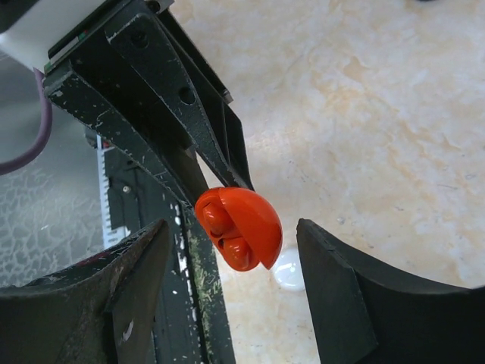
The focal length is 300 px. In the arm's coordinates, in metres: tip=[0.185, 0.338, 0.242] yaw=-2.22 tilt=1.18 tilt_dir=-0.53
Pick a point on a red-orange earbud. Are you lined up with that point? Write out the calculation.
Red-orange earbud: at (239, 221)
Going straight down, the gripper lands at: (235, 224)
Gap right in the picture: about 0.005 m
Gap up in the picture: about 0.000 m
Picture right, in the arm's axes = (cos(yaw), sin(yaw)) = (cos(-2.22), sin(-2.22)) = (-0.605, -0.797)
Picture up, in the arm's axes = (-sin(yaw), cos(yaw)) = (0.797, -0.605)
Move = gap right * picture right + gap up * picture up = 0.005 * (-0.605, -0.797) + 0.000 * (0.797, -0.605) = (-0.003, -0.004) m
Goal = tip + move = (0.185, 0.338) + (-0.003, -0.004) = (0.182, 0.334) m
Distance to move = sqrt((-0.003)^2 + (-0.004)^2) = 0.005 m
Lined up (within 0.02 m)? 0.005 < 0.02, so yes
